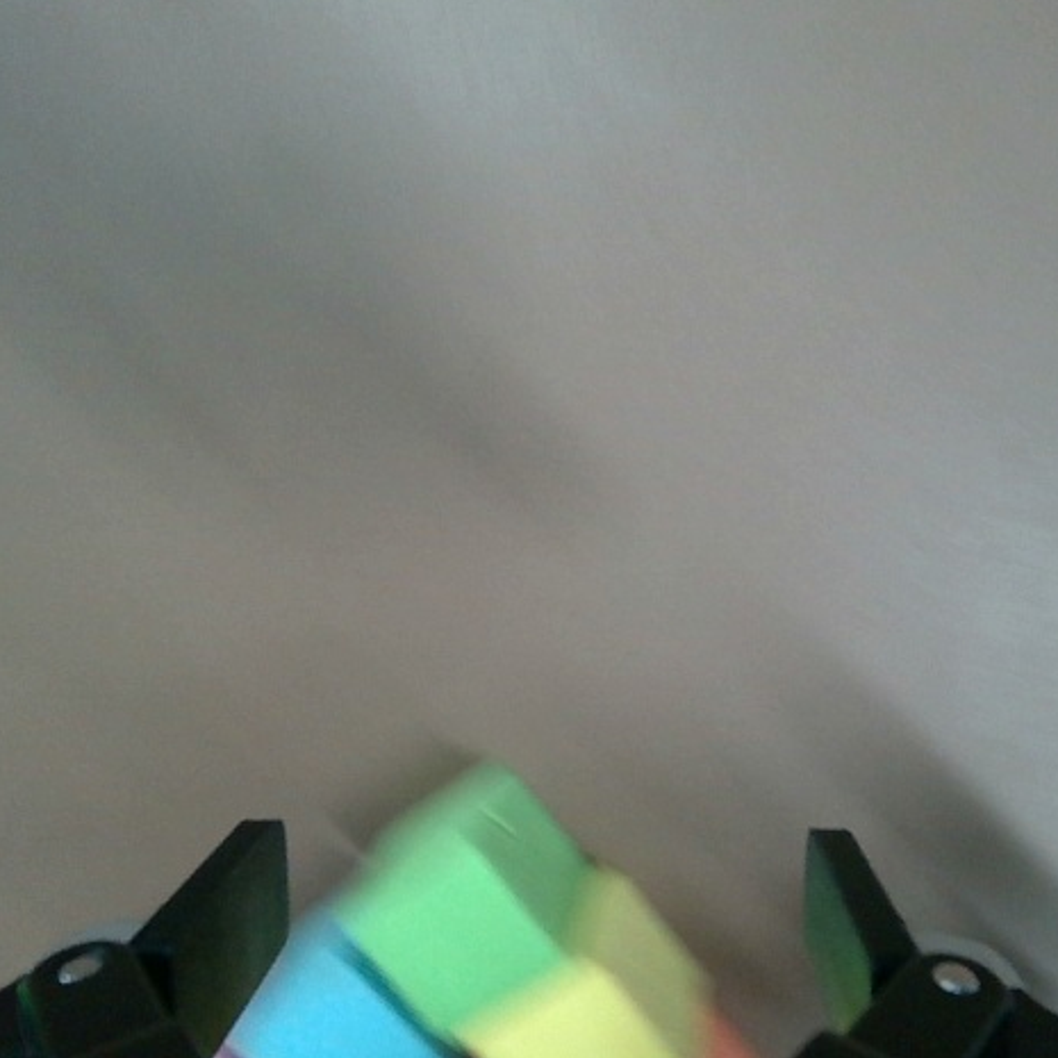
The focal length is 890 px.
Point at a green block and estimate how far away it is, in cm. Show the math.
Pixel: (463, 906)
Edges: (383, 973), (558, 827)
Size in the image = sqrt((558 - 383)^2 + (973 - 827)^2) = 228 px
Physical size: about 8.3 cm
Depth = focal length * physical size / size in the image = 890 * 8.3 / 228 = 32.4 cm
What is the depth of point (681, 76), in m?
0.306
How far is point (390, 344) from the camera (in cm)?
33.3
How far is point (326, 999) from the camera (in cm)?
32.1
